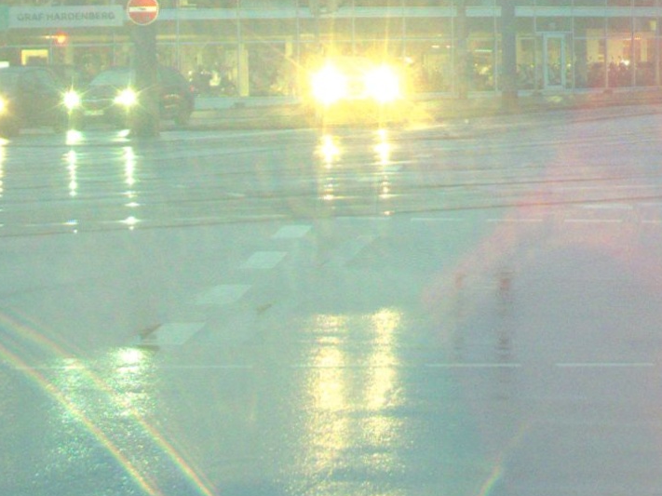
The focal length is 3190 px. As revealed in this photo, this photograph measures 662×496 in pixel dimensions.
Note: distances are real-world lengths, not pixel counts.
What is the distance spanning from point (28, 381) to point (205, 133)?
18.8ft

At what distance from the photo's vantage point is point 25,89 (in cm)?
6051

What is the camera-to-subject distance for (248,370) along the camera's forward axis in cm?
6068

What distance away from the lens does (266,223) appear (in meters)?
60.8

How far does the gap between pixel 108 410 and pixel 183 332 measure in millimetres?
2032

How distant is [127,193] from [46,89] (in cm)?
248

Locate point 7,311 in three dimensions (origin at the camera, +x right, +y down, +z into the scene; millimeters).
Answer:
(-6104, 1190, 60546)

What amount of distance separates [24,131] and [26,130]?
0.19 ft

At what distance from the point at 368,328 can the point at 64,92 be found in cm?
727

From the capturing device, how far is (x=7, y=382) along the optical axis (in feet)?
198

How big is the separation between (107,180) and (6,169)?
1920 mm

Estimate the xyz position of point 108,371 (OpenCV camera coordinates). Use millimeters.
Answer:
(-4221, 2327, 60725)

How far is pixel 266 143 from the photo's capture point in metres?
60.8

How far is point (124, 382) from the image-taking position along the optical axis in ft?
199

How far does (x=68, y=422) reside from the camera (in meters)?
60.6

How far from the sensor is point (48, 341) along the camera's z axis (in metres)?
60.4

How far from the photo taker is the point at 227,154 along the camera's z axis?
6074cm

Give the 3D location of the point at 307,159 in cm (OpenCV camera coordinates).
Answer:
(-45, -167, 6066)
